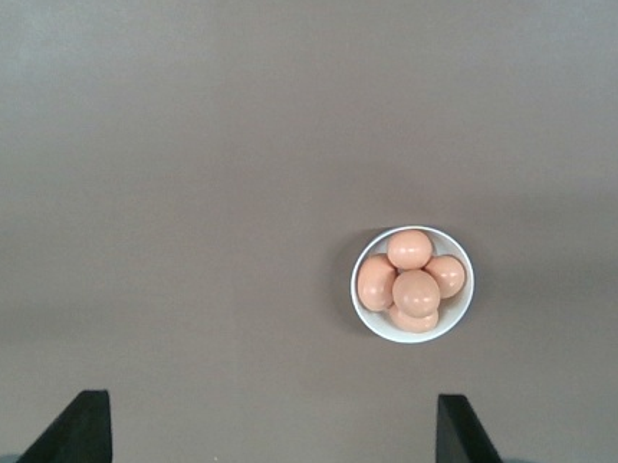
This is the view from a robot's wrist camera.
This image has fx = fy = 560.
For a person standing where the camera is and facing the same way, which hand, left or right, is farther from the bowl at column 453, row 308?

Left

Suppose the egg at column 447, row 269 gets bumped rightward in the photo. Does that move it toward the centre?

No

